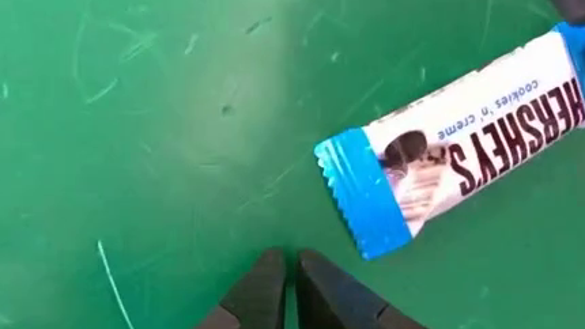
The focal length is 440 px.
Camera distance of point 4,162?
8.7 centimetres

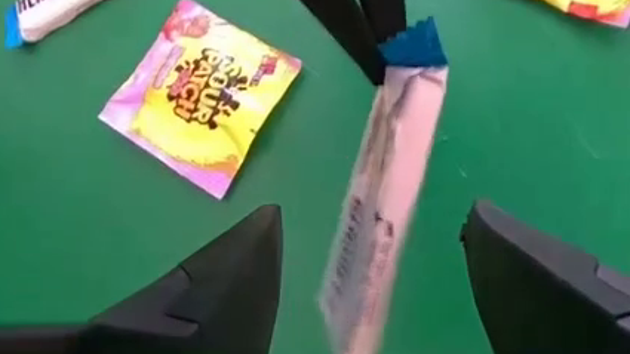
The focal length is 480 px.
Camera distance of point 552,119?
19.4 centimetres

